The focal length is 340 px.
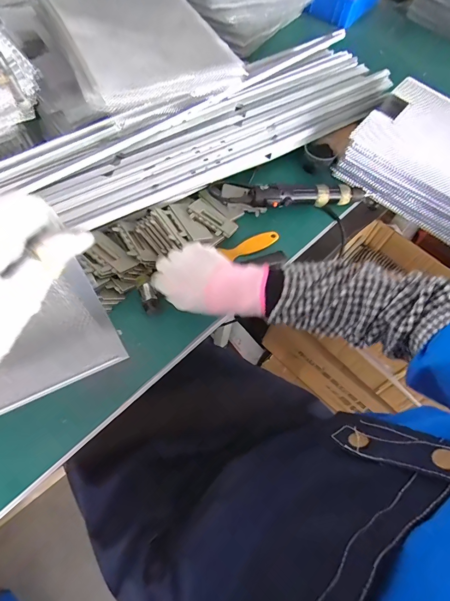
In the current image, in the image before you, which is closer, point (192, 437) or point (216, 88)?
point (192, 437)

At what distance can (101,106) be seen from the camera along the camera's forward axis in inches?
20.01

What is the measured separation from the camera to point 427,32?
2.768ft

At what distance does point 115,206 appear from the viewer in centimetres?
54.1

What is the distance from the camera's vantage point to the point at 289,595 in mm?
215

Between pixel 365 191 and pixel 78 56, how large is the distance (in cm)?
55.2

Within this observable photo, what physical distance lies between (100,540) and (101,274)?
37.1 centimetres

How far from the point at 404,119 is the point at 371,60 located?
1.191 ft

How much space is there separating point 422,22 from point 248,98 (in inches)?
22.58

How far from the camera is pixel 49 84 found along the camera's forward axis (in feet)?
1.83

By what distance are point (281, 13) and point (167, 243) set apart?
75.1 cm

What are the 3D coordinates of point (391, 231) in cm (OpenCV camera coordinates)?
(38.3, -15.9, 78.5)

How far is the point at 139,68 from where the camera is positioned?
0.54 metres

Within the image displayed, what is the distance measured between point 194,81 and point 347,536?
0.62m

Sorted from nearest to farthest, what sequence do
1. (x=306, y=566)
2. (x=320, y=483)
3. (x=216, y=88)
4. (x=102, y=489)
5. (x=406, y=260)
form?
(x=306, y=566), (x=320, y=483), (x=102, y=489), (x=216, y=88), (x=406, y=260)

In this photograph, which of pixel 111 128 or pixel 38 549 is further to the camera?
pixel 38 549

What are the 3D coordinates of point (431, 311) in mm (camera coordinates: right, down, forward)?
(215, 12, 354)

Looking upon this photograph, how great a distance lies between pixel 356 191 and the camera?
643 mm

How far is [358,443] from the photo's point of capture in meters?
0.28

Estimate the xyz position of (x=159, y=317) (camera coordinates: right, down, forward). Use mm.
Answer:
(-99, 25, 512)

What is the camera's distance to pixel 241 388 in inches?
21.65

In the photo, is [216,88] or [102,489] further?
[216,88]

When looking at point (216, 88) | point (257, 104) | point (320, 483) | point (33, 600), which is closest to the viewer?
point (320, 483)
